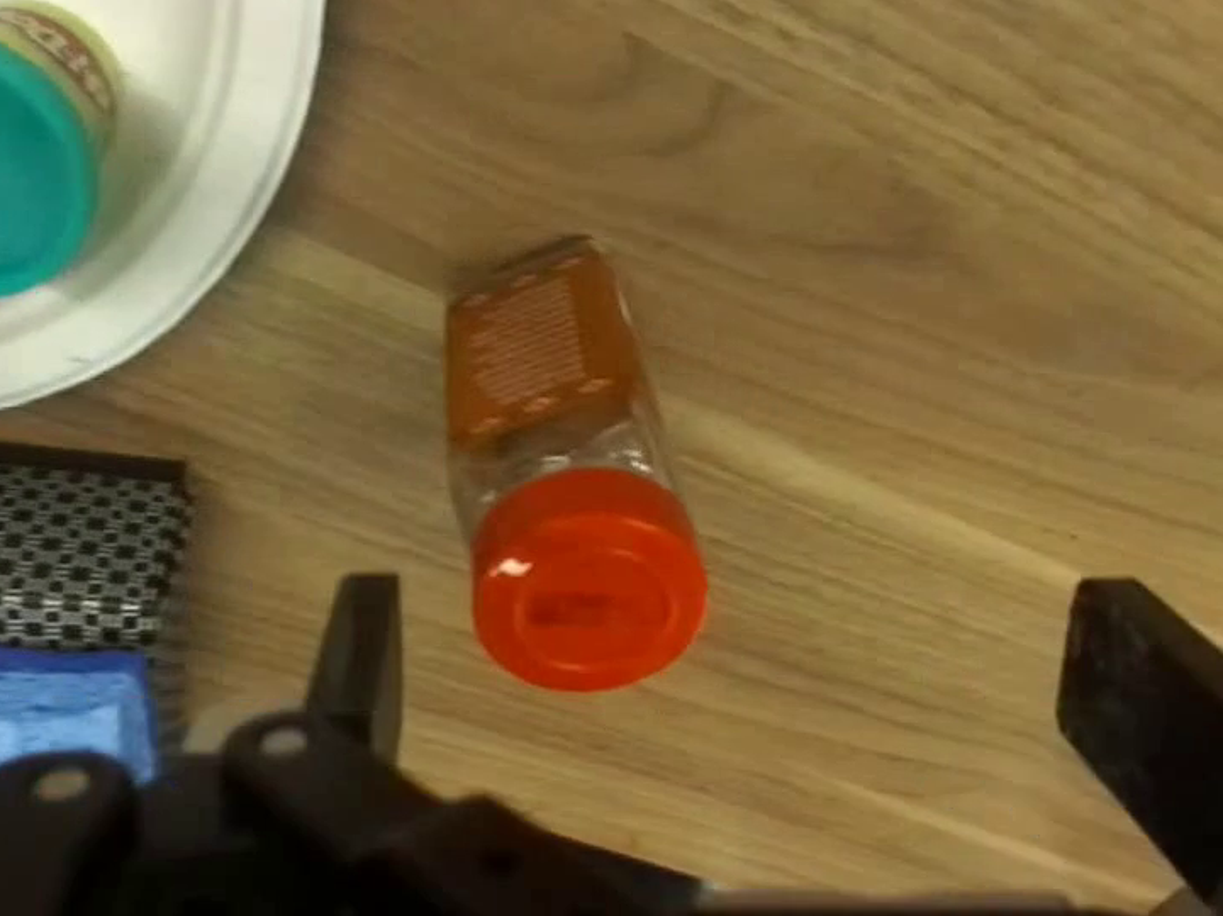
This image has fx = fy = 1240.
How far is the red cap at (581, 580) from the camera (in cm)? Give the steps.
Real size ≈ 4.1 cm
Endpoints: (475, 580), (704, 580)
Size in pixels = 704 − 475 = 229 px
Distance from the camera = focal length × real size / size in pixels = 1240 × 4.1 / 229 = 22.2 cm
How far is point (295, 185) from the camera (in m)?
0.29
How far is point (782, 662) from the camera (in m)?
0.39
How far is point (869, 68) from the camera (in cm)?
28.1
